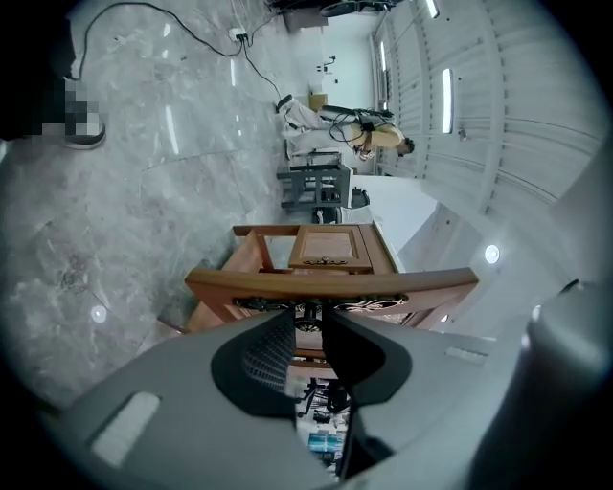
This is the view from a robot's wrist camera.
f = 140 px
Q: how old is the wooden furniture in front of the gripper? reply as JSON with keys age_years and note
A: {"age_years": null, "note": "can't tell the age from a photo"}
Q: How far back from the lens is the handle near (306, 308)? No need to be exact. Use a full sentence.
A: Relative to the camera, the handle near (306, 308) sits at a depth of 11 centimeters.
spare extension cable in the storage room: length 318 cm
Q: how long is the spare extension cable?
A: The spare extension cable is 318 cm long.
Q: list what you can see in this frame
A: Wooden furniture with carved trim, a gripper, a person holding cables, a dark table or stand, a cardboard box, a shiny grey floor, a cable on the floor, and ceiling lights.
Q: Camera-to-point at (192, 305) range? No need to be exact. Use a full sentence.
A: The estimated depth of the point at (192, 305) from the camera is 46 centimeters.
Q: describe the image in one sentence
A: A sideways fisheye view from a gripper facing carved wooden furniture in a bright white room with a glossy grey floor, with someone standing in the background.
